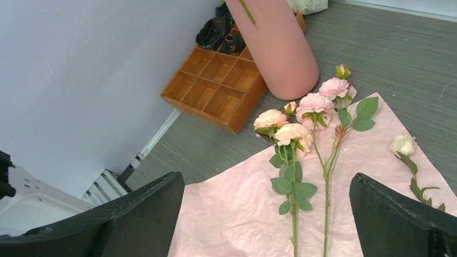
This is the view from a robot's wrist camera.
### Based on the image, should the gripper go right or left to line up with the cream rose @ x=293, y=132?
right

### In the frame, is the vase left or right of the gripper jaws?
right

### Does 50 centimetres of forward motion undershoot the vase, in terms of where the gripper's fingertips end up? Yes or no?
No.

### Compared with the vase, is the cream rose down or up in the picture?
down

